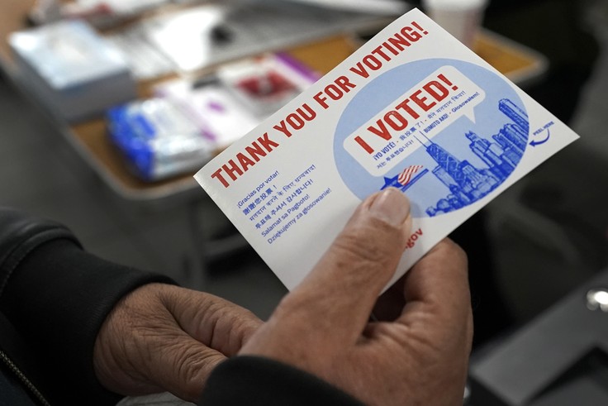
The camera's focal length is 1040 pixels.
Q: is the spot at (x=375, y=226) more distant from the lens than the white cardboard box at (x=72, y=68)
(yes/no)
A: No
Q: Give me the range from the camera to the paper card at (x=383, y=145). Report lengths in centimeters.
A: 52.8 cm or so.
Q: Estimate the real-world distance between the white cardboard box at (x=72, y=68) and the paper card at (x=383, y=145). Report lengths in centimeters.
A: They're about 72.9 cm apart.
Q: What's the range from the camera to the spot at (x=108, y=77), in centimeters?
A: Its depth is about 115.7 cm.
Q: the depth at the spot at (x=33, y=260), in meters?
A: Estimated at 0.610 m.
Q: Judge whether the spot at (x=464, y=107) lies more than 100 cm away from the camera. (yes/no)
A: No
